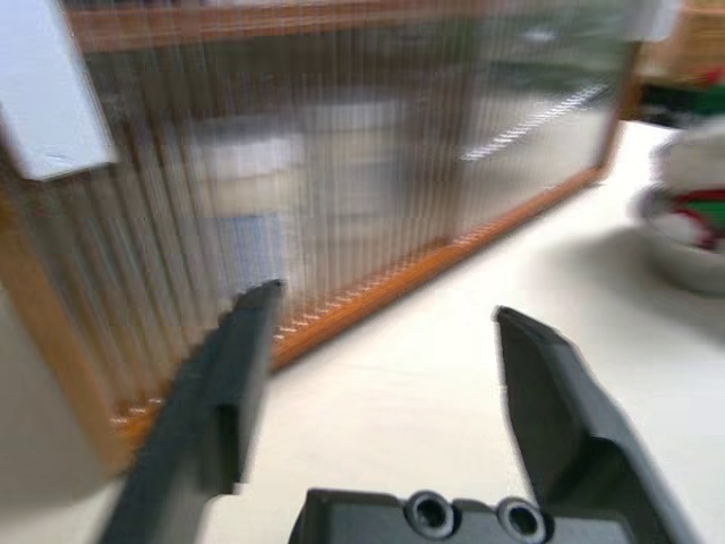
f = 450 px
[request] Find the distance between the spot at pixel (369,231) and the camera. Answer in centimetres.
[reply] Roughly 24.3 centimetres from the viewpoint.
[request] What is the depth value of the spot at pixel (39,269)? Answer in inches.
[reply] Looks like 5.4 inches.
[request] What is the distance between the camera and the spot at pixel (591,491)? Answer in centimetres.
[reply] Around 7.5 centimetres.
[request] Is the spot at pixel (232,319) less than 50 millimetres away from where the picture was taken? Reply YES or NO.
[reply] NO.
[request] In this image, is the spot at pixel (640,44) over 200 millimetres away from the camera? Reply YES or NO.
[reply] YES.
